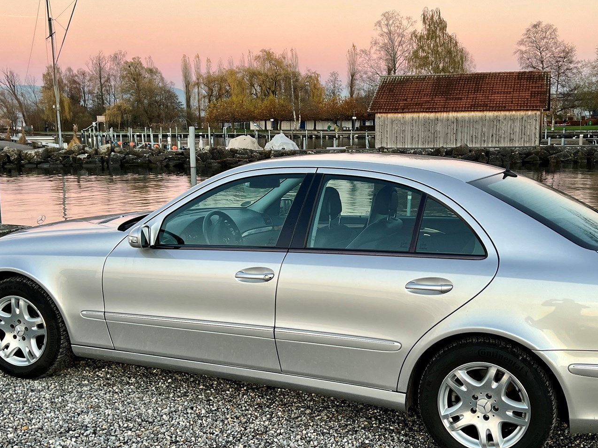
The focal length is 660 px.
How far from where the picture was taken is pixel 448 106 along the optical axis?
5121 cm

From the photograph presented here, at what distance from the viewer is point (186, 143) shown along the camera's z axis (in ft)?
235

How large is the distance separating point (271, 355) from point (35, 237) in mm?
2065

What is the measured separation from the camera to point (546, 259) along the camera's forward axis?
3.17 meters

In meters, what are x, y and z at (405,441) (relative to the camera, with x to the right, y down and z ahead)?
(0.62, 1.26, 3.72)

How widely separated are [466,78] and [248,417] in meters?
51.9

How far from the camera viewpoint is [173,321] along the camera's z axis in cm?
409

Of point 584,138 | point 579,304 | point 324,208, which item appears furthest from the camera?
point 584,138

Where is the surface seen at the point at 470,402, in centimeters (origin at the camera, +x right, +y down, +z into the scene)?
(89, 92, 332)

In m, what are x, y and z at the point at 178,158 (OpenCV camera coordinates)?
(-9.74, -5.29, 54.10)

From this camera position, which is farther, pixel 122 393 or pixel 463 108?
pixel 463 108

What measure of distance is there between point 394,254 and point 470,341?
0.61 metres

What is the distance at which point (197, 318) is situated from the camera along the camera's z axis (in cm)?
401

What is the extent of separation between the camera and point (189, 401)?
4.34m

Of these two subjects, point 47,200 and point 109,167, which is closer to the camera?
point 47,200

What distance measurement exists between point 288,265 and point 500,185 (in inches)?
50.7

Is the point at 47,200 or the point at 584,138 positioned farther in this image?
the point at 584,138

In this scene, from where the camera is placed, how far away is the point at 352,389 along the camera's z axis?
12.0ft

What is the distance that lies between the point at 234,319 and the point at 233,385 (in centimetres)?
93

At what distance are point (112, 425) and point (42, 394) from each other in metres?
0.77

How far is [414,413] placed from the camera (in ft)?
13.4

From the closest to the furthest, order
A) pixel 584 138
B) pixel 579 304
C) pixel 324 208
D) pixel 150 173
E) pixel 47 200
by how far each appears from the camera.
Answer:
pixel 579 304 < pixel 324 208 < pixel 47 200 < pixel 150 173 < pixel 584 138

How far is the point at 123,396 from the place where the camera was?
445cm
